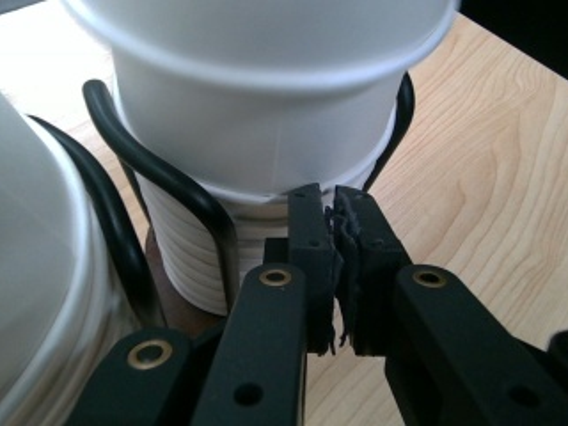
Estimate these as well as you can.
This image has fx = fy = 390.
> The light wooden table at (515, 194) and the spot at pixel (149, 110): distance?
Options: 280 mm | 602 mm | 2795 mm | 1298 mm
280 mm
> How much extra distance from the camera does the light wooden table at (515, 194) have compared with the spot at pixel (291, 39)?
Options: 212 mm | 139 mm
212 mm
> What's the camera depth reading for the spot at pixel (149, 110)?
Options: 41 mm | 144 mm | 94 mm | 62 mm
94 mm
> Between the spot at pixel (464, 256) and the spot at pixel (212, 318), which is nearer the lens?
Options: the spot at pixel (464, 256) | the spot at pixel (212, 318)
the spot at pixel (212, 318)
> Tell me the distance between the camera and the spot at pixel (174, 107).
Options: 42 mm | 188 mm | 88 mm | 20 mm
88 mm
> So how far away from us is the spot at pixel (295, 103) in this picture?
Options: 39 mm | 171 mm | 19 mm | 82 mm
82 mm
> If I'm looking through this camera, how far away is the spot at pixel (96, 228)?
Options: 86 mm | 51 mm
86 mm
